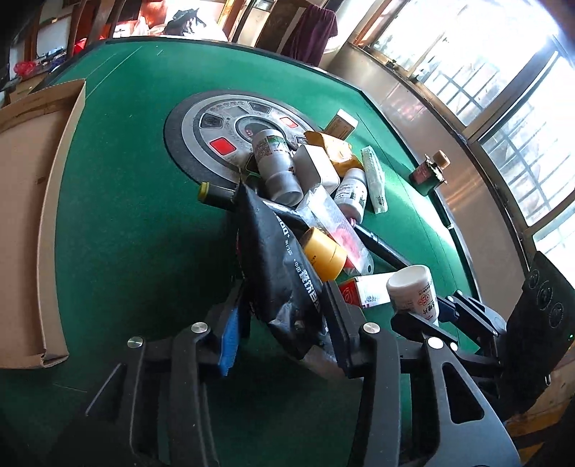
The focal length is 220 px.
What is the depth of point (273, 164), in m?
0.190
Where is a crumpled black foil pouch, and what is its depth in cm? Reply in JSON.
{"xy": [278, 272], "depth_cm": 10.3}
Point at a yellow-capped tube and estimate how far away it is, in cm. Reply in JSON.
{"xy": [323, 253], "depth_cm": 15.4}
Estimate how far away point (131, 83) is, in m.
0.209
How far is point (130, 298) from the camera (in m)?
0.117
